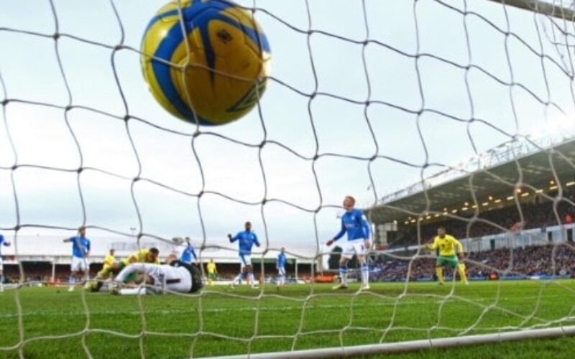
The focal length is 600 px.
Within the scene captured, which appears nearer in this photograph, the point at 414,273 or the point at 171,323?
the point at 171,323

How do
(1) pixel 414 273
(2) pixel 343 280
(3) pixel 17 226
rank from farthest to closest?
(1) pixel 414 273, (2) pixel 343 280, (3) pixel 17 226

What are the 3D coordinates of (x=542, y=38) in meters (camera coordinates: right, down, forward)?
(1.55, -0.86, 3.66)

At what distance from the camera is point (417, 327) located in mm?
3480

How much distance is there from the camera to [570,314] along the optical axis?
3717 mm

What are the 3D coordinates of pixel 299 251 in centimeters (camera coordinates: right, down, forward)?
(52, 318, 2648)

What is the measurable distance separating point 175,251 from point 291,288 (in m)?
2.25

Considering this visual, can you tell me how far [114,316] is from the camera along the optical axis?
4.44m

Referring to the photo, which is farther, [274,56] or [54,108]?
[274,56]

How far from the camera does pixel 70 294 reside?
10.1 meters

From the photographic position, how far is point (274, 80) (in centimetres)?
255

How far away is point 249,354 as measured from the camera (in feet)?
7.15

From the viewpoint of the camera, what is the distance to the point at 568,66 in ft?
12.0

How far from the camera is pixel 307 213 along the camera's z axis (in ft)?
8.74

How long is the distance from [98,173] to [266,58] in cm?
89

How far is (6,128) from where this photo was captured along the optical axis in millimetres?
1812

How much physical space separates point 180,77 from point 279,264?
1353cm

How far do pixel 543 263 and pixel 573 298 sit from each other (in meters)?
21.2

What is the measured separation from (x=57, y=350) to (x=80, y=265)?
35.7ft

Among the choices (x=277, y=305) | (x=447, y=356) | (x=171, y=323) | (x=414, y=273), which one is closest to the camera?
(x=447, y=356)

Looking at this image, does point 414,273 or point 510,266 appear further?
point 414,273

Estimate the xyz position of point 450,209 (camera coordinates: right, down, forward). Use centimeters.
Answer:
(503, 92, 1859)

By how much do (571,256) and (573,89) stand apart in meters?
21.4
